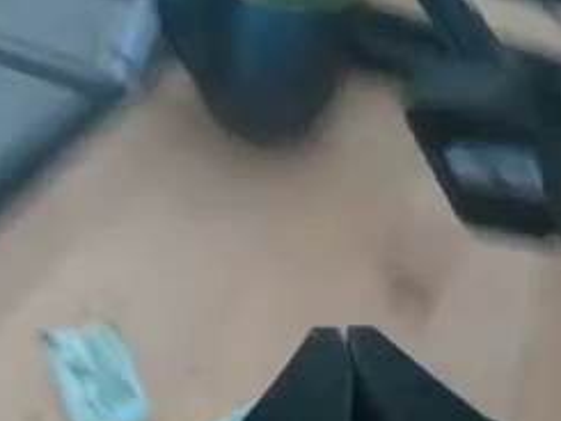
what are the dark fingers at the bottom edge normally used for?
gripping and picking up objects

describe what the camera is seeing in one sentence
A blurry view of a light wooden-looking surface with a dark rounded object at the top, a black device-like object at the upper right, a pale teal item at the lower left and dark gripper fingers at the bottom.

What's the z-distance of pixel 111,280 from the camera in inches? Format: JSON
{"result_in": 15.1}

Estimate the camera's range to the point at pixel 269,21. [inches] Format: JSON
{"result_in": 16.4}

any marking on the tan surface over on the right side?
a darker brown smudge, like a wood knot

